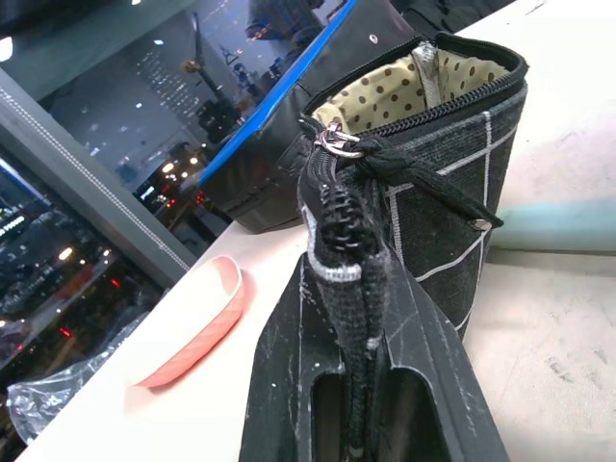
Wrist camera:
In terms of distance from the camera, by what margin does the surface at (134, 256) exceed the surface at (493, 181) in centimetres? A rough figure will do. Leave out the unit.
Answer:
74
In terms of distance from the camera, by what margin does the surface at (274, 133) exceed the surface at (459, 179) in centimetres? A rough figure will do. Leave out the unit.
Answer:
25
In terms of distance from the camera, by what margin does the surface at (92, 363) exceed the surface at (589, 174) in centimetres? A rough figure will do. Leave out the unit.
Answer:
61
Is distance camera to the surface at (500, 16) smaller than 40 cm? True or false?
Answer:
False
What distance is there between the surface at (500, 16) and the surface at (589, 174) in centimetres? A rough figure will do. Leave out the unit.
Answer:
45
